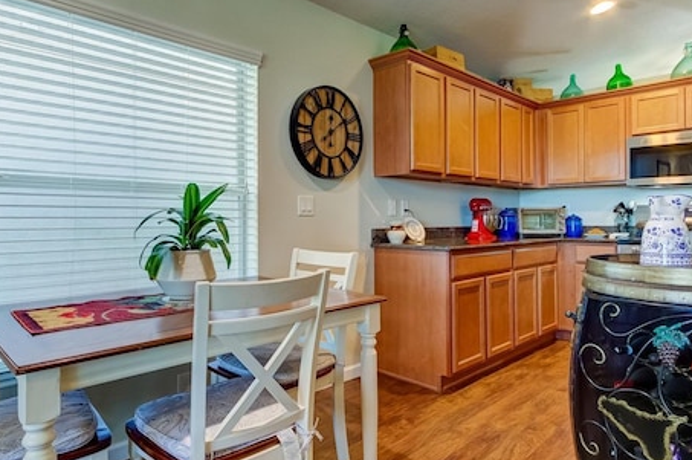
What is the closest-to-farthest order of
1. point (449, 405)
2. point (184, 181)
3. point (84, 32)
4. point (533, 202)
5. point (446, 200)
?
point (84, 32) → point (184, 181) → point (449, 405) → point (446, 200) → point (533, 202)

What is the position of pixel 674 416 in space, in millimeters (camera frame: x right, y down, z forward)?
(790, 445, 1111)

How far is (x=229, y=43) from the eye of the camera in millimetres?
2251

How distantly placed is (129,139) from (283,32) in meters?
1.12

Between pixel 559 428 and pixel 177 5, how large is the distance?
9.28ft

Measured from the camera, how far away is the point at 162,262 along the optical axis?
5.25 feet

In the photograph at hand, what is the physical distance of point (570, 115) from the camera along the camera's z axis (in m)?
4.01

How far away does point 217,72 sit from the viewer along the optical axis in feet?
7.41

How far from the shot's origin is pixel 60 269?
1.81 meters

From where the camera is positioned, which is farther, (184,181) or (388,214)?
(388,214)

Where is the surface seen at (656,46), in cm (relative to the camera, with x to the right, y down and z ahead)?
(247, -147, 348)

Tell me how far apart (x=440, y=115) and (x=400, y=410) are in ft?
6.28

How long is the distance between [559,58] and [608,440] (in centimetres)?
343

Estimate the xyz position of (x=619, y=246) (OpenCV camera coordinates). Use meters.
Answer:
(2.11, 0.12, 3.46)

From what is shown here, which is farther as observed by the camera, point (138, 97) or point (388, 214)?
point (388, 214)

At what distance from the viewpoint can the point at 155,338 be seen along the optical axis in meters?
1.19

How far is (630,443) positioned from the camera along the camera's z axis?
3.90 feet

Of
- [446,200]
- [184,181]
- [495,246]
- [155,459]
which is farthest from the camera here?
[446,200]

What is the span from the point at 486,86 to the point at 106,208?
9.40 feet

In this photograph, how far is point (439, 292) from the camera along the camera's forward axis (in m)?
2.76

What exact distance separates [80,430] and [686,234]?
1.81 meters

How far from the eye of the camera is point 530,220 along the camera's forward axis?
4.17 m

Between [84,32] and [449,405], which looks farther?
[449,405]
